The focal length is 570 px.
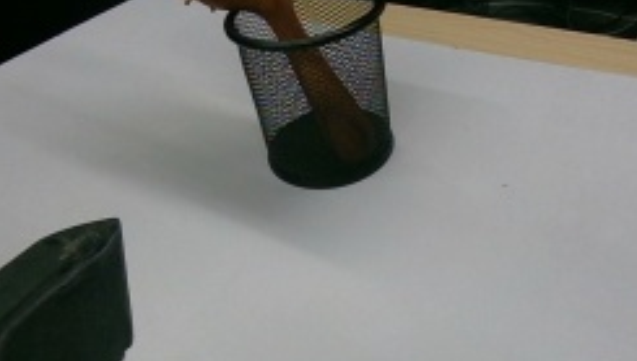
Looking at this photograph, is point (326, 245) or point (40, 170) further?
point (40, 170)

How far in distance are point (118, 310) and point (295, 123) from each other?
24.3cm

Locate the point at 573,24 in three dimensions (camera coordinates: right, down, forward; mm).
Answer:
(798, -488, 1757)

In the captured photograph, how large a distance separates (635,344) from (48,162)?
1.281ft

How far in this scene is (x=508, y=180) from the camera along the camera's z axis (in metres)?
0.322

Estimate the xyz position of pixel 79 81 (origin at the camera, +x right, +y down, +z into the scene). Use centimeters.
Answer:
(-21.3, -8.8, 51.6)

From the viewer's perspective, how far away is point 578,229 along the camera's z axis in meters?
0.284

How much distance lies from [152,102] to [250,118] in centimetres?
9.6

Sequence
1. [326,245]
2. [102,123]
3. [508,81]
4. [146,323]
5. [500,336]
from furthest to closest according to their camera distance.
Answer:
[102,123] > [508,81] > [326,245] > [146,323] > [500,336]

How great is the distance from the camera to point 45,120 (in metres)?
0.470

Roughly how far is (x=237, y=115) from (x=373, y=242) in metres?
0.174

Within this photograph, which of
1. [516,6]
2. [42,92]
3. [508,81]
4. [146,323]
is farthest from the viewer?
[516,6]

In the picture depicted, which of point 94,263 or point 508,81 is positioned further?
point 508,81

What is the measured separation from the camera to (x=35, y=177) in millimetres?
407

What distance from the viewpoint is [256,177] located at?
1.196ft

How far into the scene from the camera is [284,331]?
26.7 cm

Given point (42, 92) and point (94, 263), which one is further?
point (42, 92)

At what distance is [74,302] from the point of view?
7.1 centimetres

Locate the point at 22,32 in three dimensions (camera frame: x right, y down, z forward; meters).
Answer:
(-0.472, -0.236, 0.926)

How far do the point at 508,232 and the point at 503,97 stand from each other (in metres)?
0.132

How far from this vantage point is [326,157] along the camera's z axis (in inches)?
13.10

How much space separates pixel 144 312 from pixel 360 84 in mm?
166

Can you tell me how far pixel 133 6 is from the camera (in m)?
0.644
